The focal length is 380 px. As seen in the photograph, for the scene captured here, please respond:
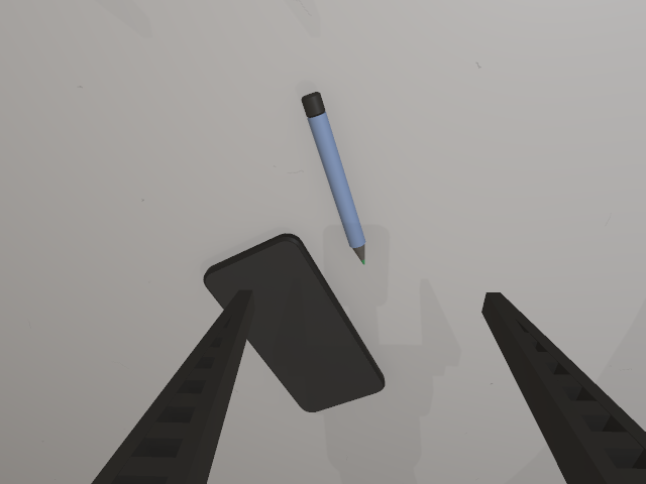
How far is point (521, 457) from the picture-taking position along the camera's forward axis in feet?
1.053

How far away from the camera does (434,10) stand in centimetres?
17.2

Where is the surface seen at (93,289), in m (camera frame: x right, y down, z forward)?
(-0.155, 0.032, 0.255)

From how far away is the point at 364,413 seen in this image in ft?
0.993

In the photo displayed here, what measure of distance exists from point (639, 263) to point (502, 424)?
15.9 centimetres

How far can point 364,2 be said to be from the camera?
0.564 ft

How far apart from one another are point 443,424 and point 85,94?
0.332 metres

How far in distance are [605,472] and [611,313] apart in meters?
0.234

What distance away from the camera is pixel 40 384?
30.1cm

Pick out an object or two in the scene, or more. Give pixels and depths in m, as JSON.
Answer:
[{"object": "pen", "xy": [334, 171], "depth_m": 0.199}, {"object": "phone", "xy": [298, 324], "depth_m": 0.251}]

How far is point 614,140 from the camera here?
0.196 m

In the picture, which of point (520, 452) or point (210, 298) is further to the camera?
point (520, 452)

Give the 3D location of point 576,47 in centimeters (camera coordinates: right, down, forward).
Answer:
(11.9, -9.1, 17.7)

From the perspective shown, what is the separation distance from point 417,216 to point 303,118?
85 millimetres

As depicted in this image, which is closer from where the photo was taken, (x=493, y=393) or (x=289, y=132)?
(x=289, y=132)

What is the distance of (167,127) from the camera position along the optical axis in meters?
0.202

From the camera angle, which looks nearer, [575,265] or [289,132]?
[289,132]

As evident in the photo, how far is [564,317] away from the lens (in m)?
0.250
